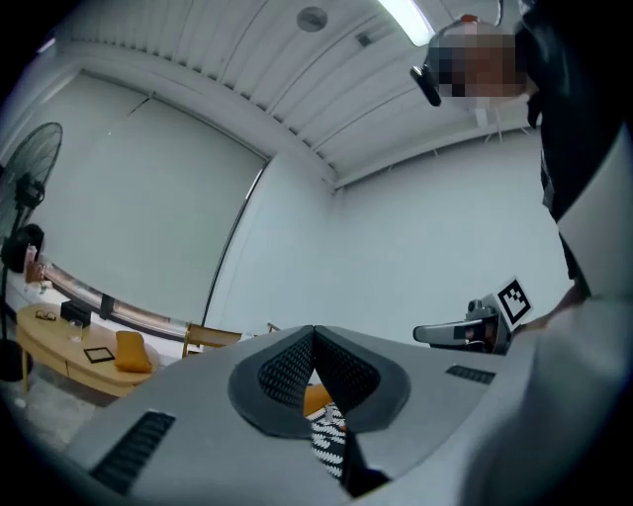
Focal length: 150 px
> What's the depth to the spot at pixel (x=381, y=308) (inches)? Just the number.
46.2
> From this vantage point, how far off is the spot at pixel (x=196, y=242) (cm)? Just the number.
108.1
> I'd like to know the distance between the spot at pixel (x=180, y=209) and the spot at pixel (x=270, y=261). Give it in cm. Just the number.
93.5
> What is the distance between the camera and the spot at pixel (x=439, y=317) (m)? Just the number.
0.825
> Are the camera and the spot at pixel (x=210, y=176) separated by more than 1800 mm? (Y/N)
N.
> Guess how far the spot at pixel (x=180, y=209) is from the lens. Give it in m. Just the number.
0.996
